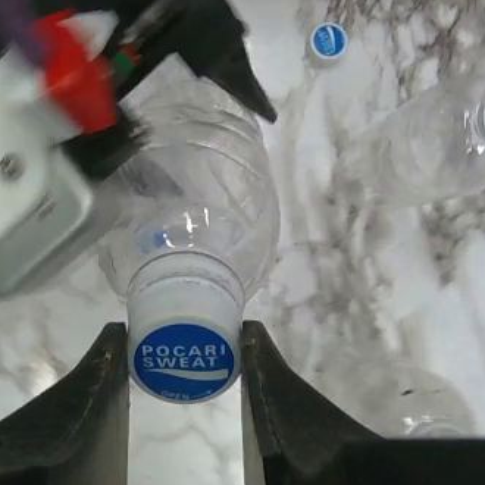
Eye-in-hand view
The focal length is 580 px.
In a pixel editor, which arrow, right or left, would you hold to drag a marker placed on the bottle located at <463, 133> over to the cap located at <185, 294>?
left
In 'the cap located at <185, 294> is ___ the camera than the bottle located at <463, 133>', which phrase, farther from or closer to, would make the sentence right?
closer to
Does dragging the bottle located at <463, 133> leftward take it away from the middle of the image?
no
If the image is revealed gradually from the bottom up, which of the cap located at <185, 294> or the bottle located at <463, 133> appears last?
the bottle
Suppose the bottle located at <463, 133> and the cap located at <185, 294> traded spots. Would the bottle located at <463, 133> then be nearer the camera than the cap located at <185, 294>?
yes
